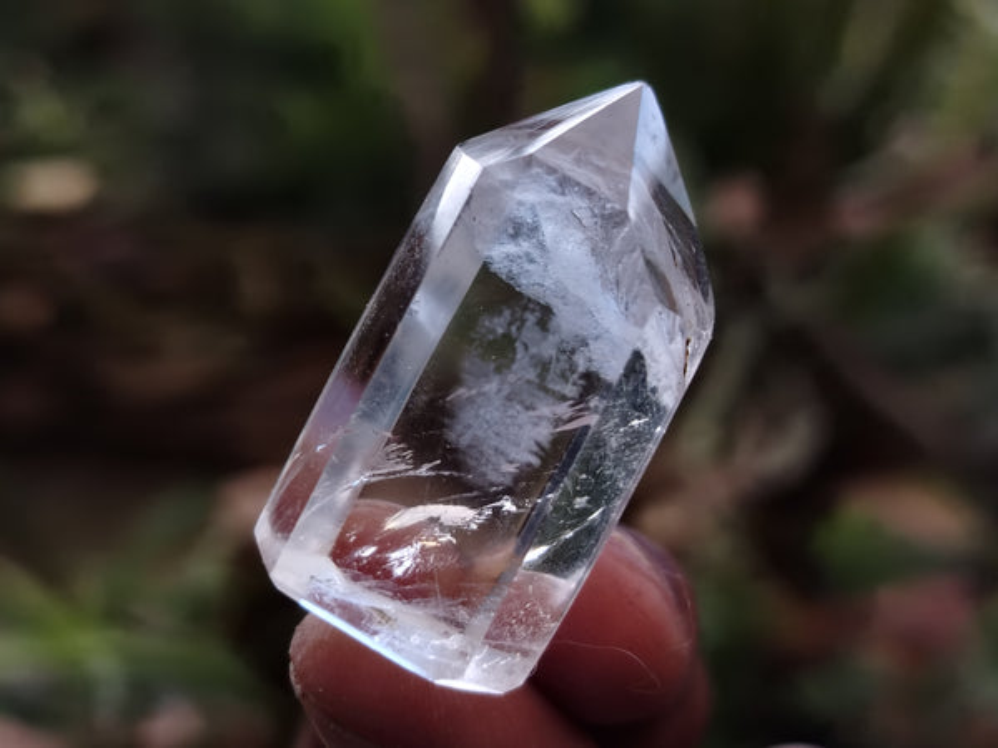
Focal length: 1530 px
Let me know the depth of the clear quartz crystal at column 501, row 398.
About 4.3in.
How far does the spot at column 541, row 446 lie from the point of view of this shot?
About 4.4in.
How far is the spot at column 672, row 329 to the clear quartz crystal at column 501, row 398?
About 0.5in.
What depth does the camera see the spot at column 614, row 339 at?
About 4.3in.
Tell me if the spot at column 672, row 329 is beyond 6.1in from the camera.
No.
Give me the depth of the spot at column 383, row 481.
About 4.4in.
